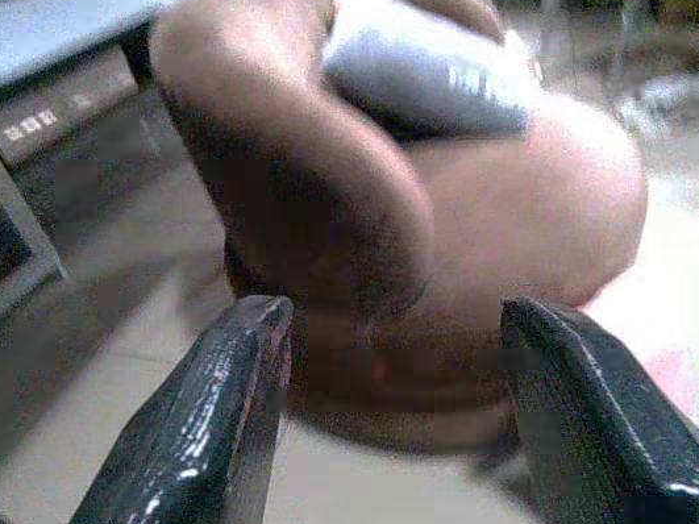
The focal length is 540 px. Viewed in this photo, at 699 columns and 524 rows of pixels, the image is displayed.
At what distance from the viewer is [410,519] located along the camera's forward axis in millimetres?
814

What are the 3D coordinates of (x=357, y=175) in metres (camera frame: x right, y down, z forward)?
(0.009, -0.094, 0.589)

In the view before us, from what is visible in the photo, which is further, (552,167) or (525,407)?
(552,167)

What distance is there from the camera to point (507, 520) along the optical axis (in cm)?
79.4

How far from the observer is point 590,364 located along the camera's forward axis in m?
0.071

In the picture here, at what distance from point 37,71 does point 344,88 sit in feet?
1.421

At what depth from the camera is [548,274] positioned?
704 millimetres

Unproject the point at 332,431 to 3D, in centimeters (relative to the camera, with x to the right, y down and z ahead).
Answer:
(-2.9, 29.4, 93.4)

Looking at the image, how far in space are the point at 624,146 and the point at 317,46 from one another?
21.65 inches

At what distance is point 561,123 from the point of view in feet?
3.168

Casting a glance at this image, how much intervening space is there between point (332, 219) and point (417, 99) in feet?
1.262

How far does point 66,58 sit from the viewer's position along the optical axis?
689 mm

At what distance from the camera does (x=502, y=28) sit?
1.113 metres

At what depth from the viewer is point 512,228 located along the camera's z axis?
0.752m

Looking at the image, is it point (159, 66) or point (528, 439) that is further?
point (159, 66)

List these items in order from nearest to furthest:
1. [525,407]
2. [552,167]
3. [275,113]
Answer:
[525,407] < [275,113] < [552,167]

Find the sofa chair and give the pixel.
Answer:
(311, 198)

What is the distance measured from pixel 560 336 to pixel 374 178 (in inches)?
20.89
